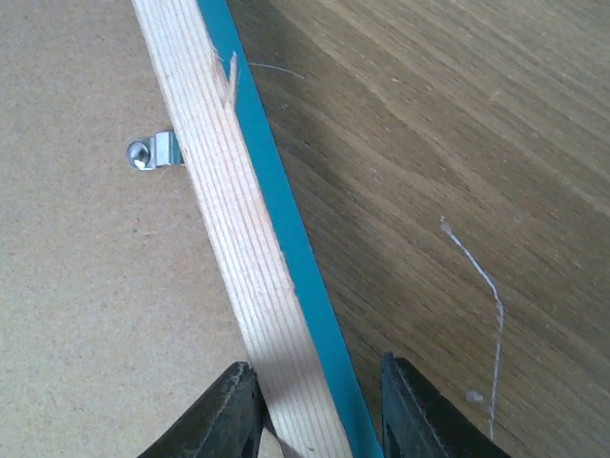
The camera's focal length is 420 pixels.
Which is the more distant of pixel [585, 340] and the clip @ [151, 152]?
The clip @ [151, 152].
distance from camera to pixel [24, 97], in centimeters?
About 12.4 centimeters.
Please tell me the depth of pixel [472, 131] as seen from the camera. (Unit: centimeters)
About 9.1 centimeters.
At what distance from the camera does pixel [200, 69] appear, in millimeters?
About 87 millimeters.
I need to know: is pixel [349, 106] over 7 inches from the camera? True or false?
False.
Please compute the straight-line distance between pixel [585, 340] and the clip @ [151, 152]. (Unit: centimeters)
About 11.0 centimeters.
